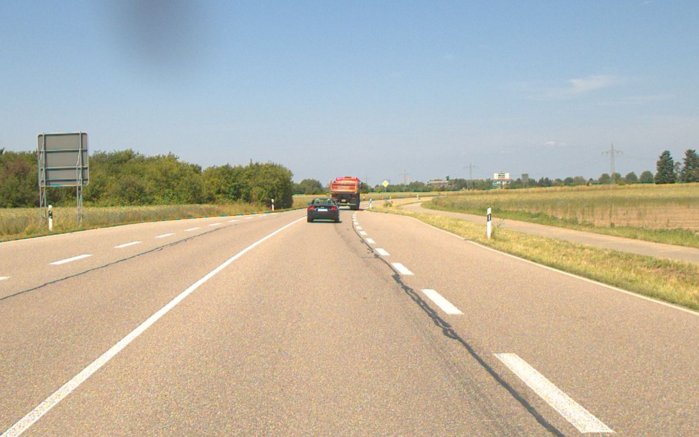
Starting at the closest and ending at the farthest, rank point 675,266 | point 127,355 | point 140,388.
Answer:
1. point 140,388
2. point 127,355
3. point 675,266

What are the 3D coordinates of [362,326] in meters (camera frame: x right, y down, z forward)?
(0.16, 1.22, 10.50)

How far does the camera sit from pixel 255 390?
699 centimetres

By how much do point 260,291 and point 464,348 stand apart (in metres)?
5.63

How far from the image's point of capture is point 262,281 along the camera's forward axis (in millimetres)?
15721

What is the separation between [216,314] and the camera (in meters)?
11.3

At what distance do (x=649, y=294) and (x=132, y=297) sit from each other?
8.42 meters

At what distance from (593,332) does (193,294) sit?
609 cm

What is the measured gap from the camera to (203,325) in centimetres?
1039

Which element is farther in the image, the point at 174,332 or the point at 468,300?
the point at 468,300

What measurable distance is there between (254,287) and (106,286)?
8.10 feet

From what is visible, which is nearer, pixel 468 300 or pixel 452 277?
pixel 468 300

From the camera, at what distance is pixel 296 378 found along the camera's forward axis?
7.39m

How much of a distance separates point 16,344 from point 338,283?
7502mm

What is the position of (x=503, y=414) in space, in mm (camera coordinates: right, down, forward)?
(1108, 1349, 6470)

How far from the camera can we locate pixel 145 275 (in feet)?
54.7

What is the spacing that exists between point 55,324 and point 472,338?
15.8ft

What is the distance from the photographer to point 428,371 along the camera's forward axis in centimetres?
791

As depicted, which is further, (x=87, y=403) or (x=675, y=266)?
(x=675, y=266)

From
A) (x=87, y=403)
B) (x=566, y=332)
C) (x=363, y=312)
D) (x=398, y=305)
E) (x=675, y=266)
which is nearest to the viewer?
(x=87, y=403)

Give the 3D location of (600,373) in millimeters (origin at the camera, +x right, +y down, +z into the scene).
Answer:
(2233, 1318, 7998)

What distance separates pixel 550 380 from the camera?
25.0ft

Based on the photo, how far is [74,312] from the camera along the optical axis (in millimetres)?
11379
